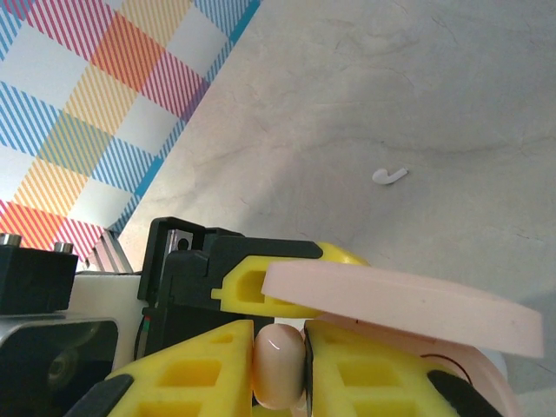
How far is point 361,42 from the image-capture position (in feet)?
1.34

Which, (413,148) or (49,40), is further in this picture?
(49,40)

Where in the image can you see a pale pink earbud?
(278, 366)

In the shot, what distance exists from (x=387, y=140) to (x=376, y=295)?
0.31 m

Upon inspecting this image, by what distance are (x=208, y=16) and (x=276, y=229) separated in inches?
16.80

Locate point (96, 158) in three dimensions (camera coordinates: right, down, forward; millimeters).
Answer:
(-311, -90, 596)

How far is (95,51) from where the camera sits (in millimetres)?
521

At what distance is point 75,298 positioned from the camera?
4.29 inches

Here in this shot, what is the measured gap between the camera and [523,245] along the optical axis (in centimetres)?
24.8

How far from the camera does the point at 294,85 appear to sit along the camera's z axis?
18.02 inches

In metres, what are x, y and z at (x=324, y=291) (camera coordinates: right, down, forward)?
(0.010, 0.016, 0.068)

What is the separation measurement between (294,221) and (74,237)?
47.7 centimetres

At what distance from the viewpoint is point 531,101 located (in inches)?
10.82

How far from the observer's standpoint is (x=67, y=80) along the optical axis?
517 mm

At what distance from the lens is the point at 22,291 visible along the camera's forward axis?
8.3 centimetres

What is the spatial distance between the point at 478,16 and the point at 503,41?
4.3 centimetres

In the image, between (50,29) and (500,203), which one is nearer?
(500,203)

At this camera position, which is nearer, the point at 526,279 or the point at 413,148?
the point at 526,279
